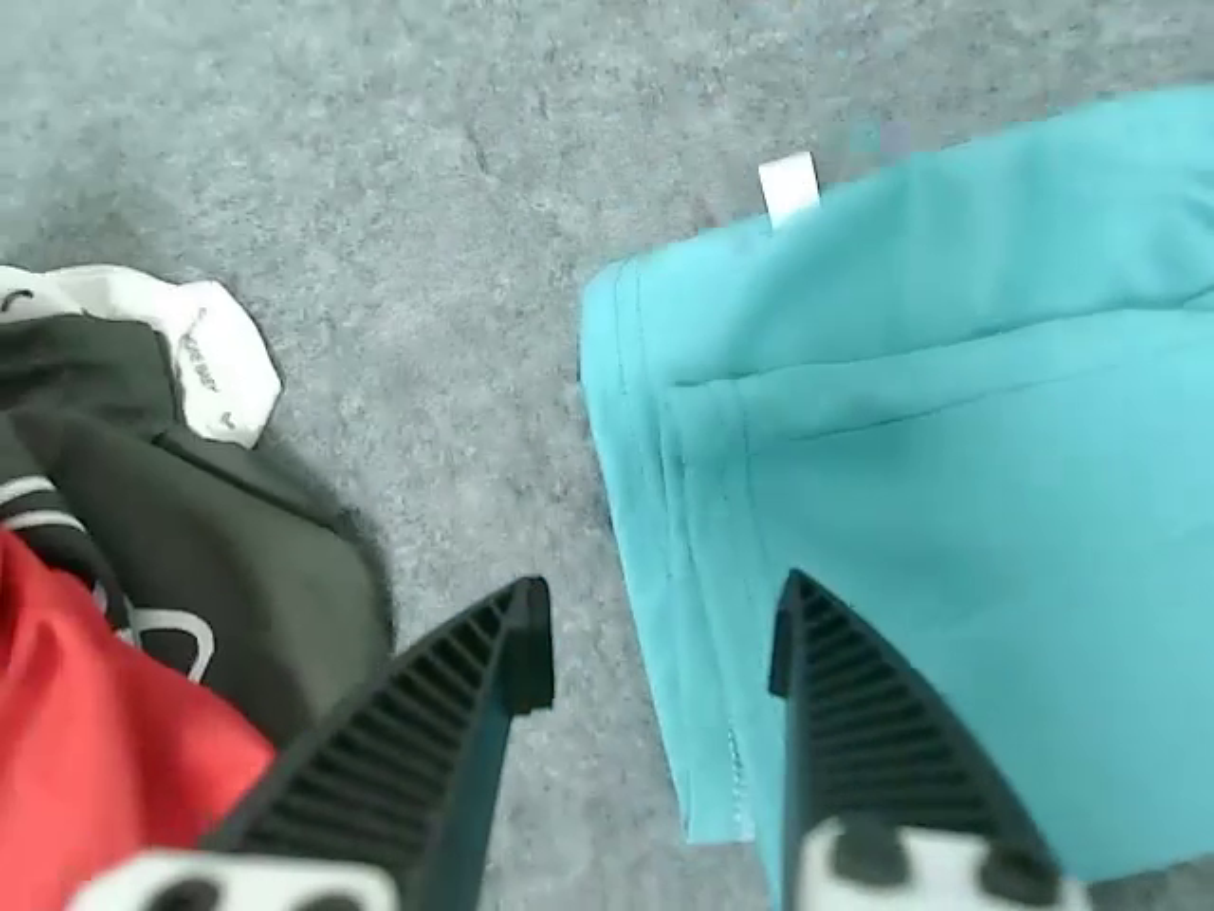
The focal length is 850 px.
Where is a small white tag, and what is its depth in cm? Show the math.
Pixel: (788, 186)
Opposite edges: (764, 197), (818, 180)
Size in the image = √((818 − 764)² + (197 − 180)²) = 57 px
Actual size ≈ 1.5 cm
Distance = focal length × actual size ÷ size in the image = 850 × 1.5 ÷ 57 = 22.4 cm
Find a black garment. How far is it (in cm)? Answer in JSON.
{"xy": [171, 511], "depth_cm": 22.9}
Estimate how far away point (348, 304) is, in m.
0.268
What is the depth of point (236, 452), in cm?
24.6
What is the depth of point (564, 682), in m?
0.229
